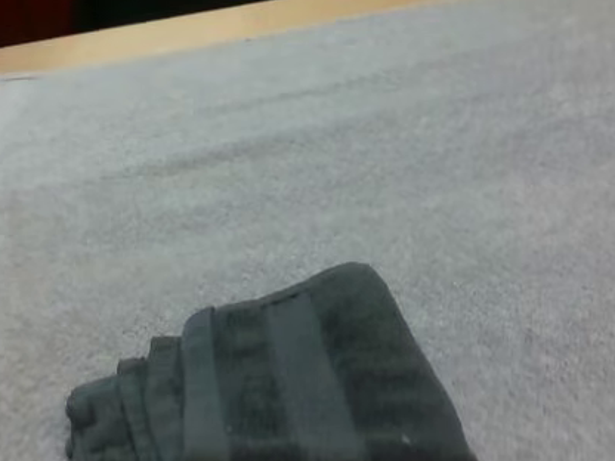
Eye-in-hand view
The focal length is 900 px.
Estimate the depth separation of the spot at x=34, y=291 relative to the spot at x=430, y=455. Answer: 14.4 centimeters.
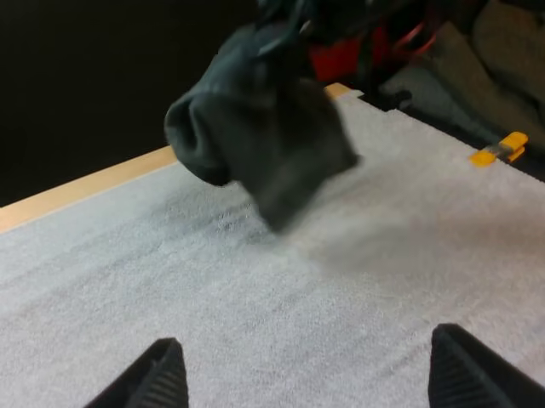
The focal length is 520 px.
Estimate the depth separation of the spot at x=162, y=232 relative to the spot at x=129, y=380. Answer: 45.8 centimeters.
